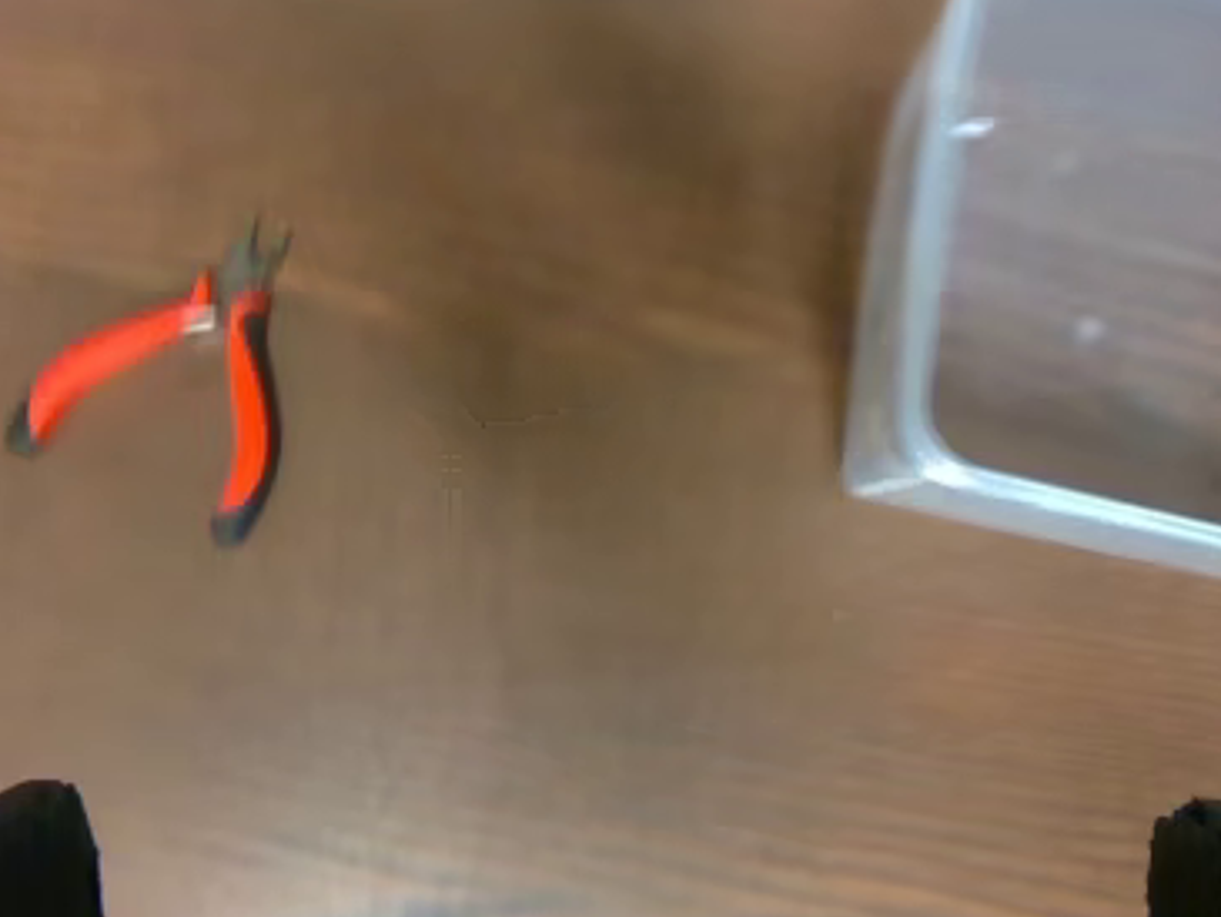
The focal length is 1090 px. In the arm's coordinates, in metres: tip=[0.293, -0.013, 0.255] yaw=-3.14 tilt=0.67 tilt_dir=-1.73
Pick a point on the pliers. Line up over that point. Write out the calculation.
Pliers: at (222, 309)
Where the gripper would land: (512, 731)
Error right in the image ≈ -0.103 m
Error up in the image ≈ 0.138 m
Image right, in the arm's axes = (cos(yaw), sin(yaw)) = (cos(-3.14), sin(-3.14)) = (-1.000, -0.002)
Image up, in the arm's axes = (-sin(yaw), cos(yaw)) = (0.002, -1.000)
Move = error right × image right + error up × image up = -0.103 × (-1.000, -0.002) + 0.138 × (0.002, -1.000) = (0.103, -0.138) m
Goal = tip + move = (0.293, -0.013) + (0.103, -0.138) = (0.396, -0.151) m
Distance to move = √(0.103² + (-0.138)²) = 0.172 m
Lined up before moving (within 0.02 m)? 0.172 ≥ 0.02, so no
